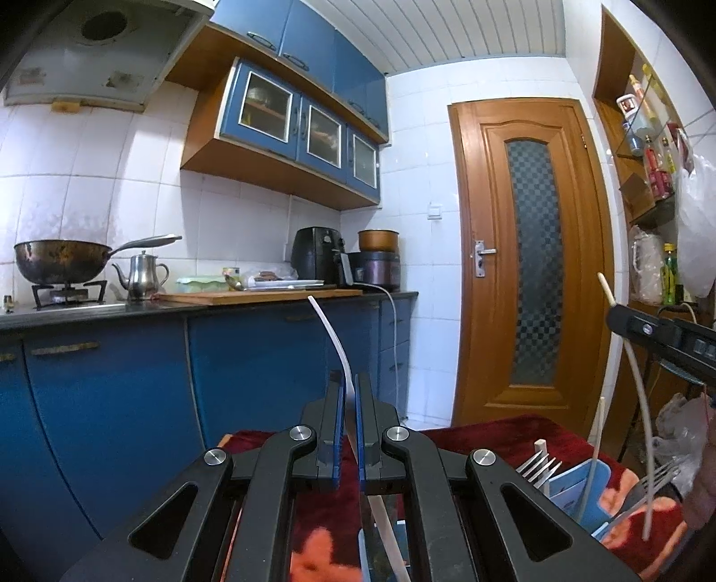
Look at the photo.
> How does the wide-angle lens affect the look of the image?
It bends straight lines and leaves dark, rounded corners.
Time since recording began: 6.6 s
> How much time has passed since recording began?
6.6 seconds
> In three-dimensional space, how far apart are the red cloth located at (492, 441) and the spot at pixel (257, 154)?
about 1.09 m
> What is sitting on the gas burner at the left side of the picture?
A dark wok
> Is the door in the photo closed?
Yes, it is closed.
